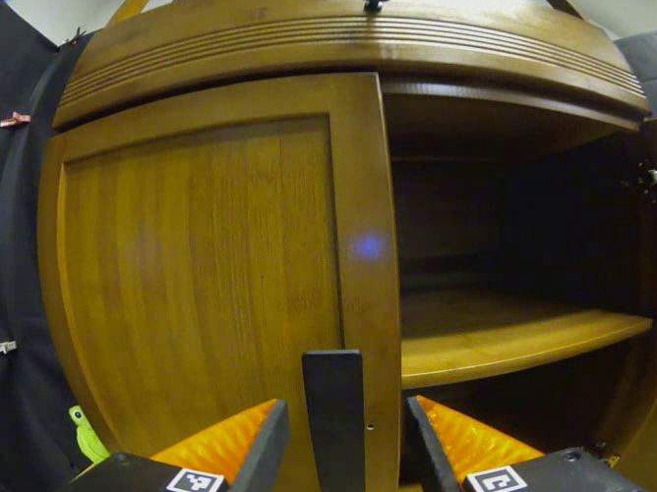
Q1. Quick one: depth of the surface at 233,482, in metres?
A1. I'd estimate 0.067m.

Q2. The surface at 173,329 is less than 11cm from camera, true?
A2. no

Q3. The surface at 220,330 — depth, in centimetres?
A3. Around 18.5cm.

